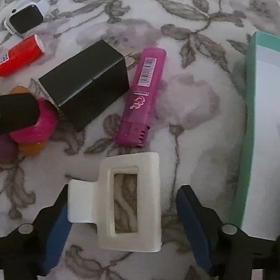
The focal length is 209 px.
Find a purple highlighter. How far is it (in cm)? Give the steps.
Location: (142, 98)
Opposite edges: (128, 93), (156, 101)
Apparent size = √((156 − 128)² + (101 − 93)²) = 29 px
Physical size ≈ 2.0 cm
Distance from the camera = focal length × physical size ÷ apparent size = 209 × 2.0 ÷ 29 = 14.4 cm
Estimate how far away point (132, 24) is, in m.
0.181
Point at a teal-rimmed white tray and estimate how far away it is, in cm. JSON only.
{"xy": [254, 98], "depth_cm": 10.5}
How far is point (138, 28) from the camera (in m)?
0.177
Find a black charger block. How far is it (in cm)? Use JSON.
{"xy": [84, 84], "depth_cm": 11.7}
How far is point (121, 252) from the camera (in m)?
0.116
